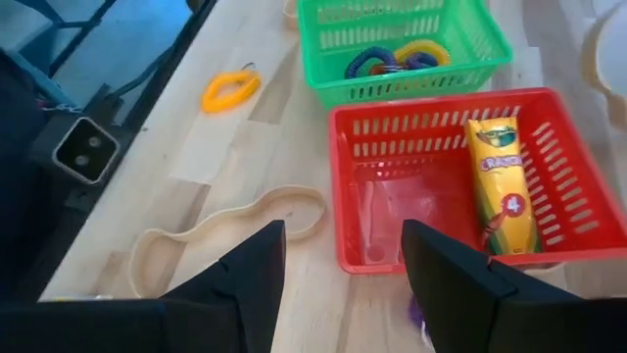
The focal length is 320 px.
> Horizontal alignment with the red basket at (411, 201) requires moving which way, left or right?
right
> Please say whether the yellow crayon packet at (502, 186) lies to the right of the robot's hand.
yes
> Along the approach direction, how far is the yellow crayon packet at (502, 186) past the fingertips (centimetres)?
9.2 centimetres
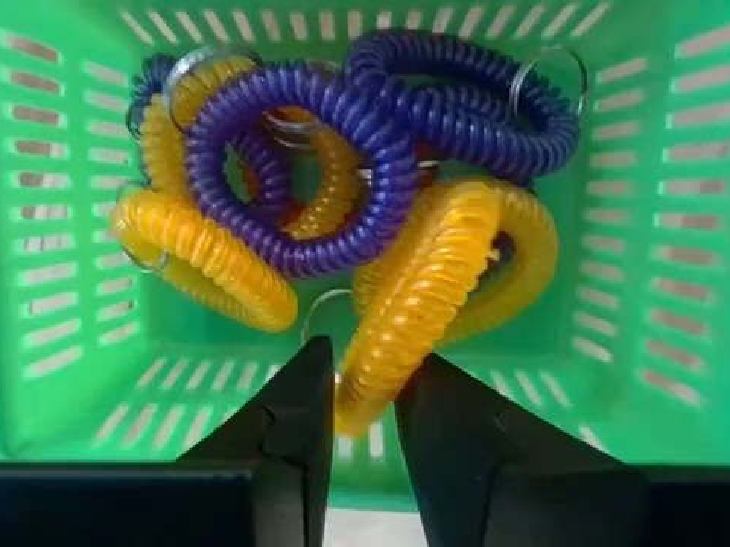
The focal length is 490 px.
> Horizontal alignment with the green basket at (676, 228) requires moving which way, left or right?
right
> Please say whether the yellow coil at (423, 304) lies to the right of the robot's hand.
yes
